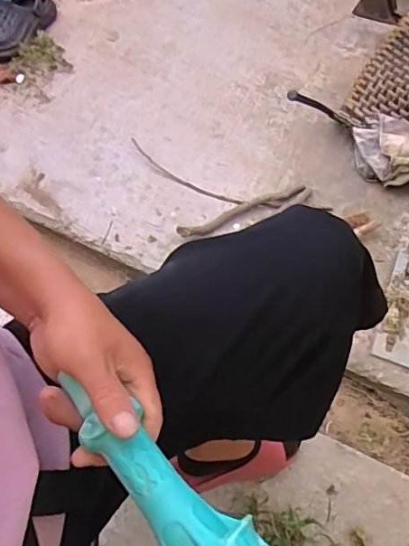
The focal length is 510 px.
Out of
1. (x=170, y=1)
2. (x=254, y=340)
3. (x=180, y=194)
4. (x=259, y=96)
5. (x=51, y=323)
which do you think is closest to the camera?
(x=51, y=323)

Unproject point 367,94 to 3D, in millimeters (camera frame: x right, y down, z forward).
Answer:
(378, -410, 1154)

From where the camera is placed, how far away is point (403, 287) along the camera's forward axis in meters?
0.931

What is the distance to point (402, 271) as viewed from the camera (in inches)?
37.56

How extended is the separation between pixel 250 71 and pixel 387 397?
897 mm

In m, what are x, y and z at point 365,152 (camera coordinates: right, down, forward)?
(0.352, -0.262, 1.091)

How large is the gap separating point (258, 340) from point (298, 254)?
0.287 ft

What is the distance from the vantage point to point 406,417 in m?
0.863

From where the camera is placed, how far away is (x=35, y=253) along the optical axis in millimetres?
388

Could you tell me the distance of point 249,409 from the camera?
0.509 metres

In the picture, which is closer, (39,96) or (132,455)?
(132,455)

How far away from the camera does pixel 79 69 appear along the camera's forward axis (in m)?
1.372

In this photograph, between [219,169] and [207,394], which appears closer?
[207,394]

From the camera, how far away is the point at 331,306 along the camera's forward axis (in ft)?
1.464

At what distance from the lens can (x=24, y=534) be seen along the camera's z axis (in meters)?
0.350

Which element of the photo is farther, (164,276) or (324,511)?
(324,511)

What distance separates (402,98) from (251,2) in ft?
2.322

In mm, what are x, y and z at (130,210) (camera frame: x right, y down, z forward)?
(-146, -128, 1080)

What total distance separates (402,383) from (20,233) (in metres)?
0.690

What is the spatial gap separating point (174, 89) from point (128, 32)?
30.8 centimetres

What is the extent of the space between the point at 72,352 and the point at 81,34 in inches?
52.53

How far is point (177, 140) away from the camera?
47.52 inches

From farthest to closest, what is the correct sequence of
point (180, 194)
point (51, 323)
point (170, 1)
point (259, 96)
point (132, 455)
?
point (170, 1), point (259, 96), point (180, 194), point (51, 323), point (132, 455)
